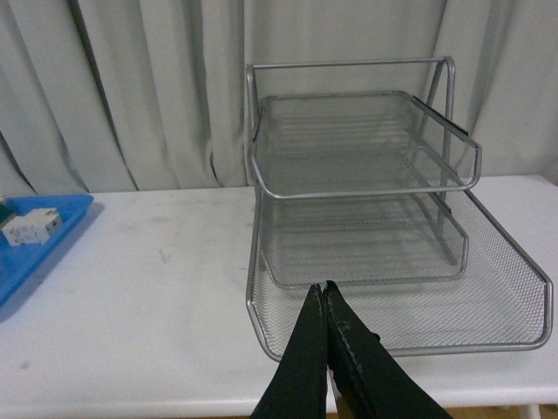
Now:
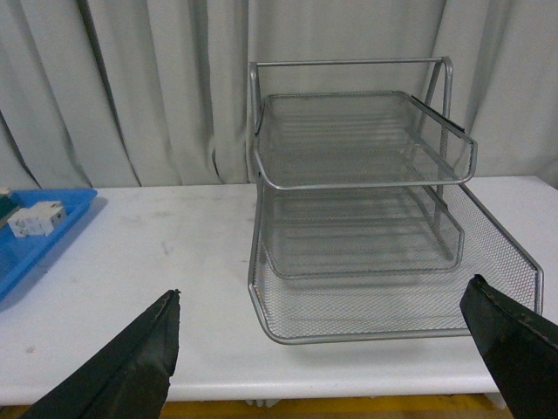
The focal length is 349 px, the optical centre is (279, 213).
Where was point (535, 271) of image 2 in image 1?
[544, 283]
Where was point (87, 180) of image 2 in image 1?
[83, 185]
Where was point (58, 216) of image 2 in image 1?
[54, 223]
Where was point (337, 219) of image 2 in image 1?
[338, 223]
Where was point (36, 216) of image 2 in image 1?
[31, 224]
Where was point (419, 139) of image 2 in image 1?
[421, 141]
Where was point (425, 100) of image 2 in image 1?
[426, 101]
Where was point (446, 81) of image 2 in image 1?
[449, 81]
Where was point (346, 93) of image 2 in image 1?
[346, 94]
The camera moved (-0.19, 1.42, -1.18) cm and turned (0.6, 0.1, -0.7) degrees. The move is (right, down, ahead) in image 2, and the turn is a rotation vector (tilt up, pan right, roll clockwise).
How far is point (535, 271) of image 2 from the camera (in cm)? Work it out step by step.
Match in image 1: (544, 283)
Lens distortion: small
With the camera's turn undone = (544, 283) rotated by (-0.6, -0.1, 0.7) degrees = (543, 290)
Shift in y = 290 − 271 = 19 px
Pixels from centre = 290 − 213 = 77 px
Depth = (focal length × move down − pixels from centre × move ahead) / shift = (349 × 1.42 − 77 × (-1.18)) / 19 = (495.58 − (-90.86)) / 19 = 586.44 / 19 = 30.9 cm
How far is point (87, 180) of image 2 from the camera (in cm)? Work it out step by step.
Match in image 1: (83, 185)
Lens distortion: small
With the camera's turn undone = (83, 185) rotated by (-0.6, -0.1, 0.7) degrees = (83, 186)
Shift in y = 186 − 180 = 6 px, too small to triangulate
Estimated depth ≈ 75.9 cm
